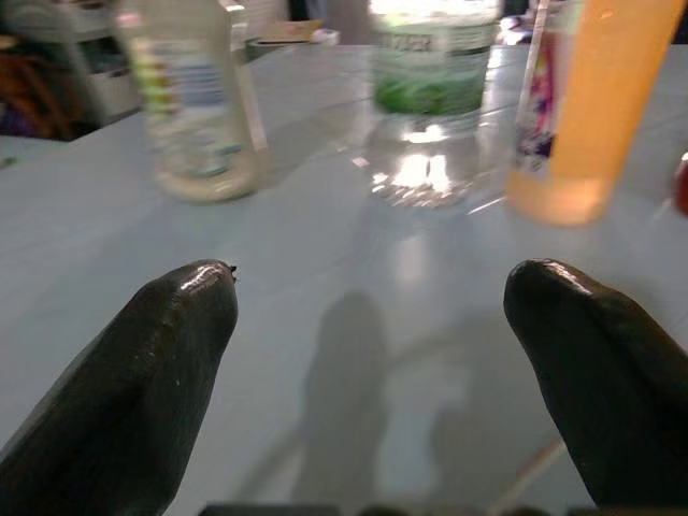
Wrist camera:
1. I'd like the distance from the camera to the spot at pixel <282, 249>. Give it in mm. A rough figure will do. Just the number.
238
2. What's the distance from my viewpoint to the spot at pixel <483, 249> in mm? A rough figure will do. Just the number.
225
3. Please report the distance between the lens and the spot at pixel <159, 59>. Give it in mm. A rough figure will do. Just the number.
206
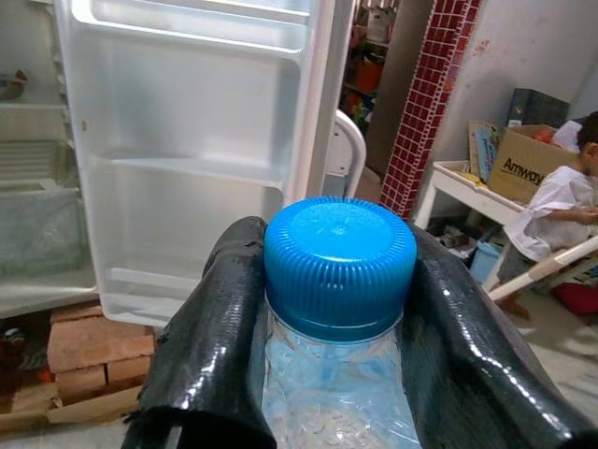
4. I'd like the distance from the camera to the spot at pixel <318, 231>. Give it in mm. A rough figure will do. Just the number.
75
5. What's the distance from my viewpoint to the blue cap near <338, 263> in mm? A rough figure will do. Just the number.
66
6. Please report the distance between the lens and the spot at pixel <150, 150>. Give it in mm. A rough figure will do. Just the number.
649
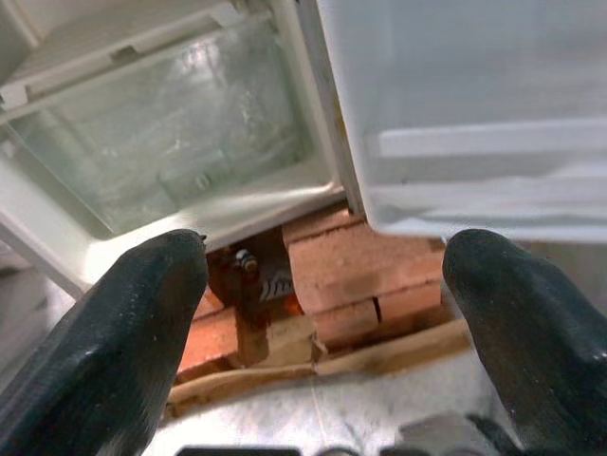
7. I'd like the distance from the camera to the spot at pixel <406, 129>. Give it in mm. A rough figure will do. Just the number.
335
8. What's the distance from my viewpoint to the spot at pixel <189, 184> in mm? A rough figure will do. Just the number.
602
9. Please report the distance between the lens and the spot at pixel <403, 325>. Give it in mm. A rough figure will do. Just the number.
603
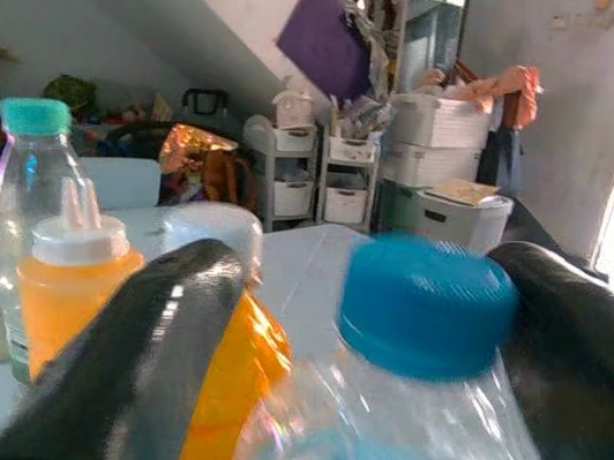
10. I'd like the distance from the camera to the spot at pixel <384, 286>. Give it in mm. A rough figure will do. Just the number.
77
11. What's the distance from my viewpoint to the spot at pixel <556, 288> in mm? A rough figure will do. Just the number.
76
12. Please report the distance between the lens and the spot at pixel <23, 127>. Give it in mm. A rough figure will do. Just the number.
243
